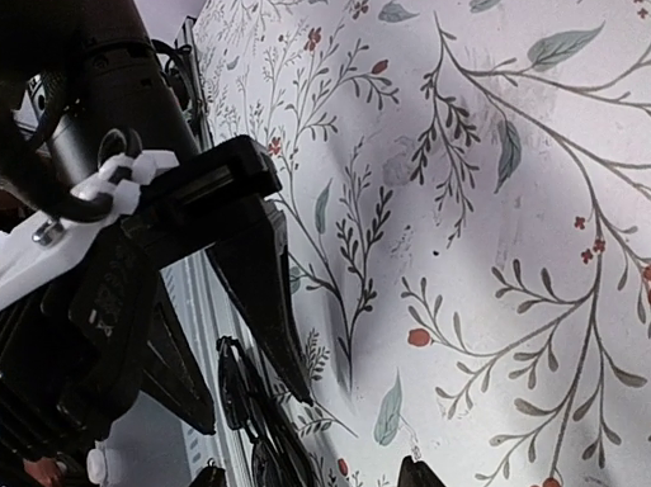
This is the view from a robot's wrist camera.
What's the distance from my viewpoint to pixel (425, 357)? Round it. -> 15 cm
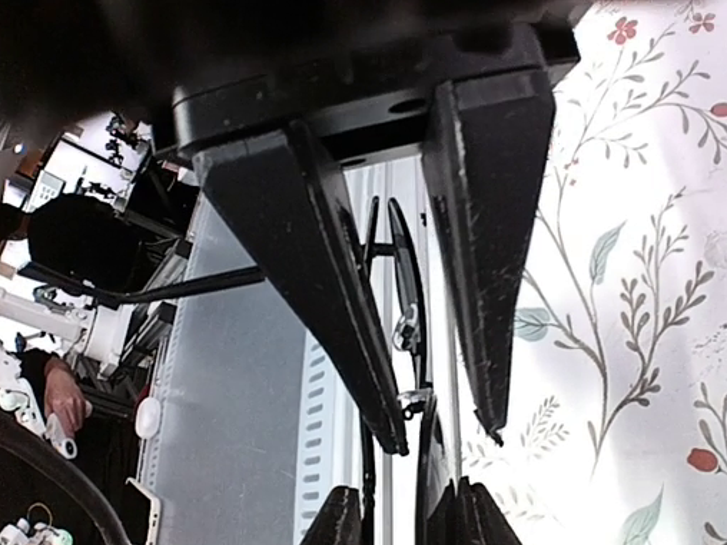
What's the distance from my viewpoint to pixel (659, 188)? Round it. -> 17 cm
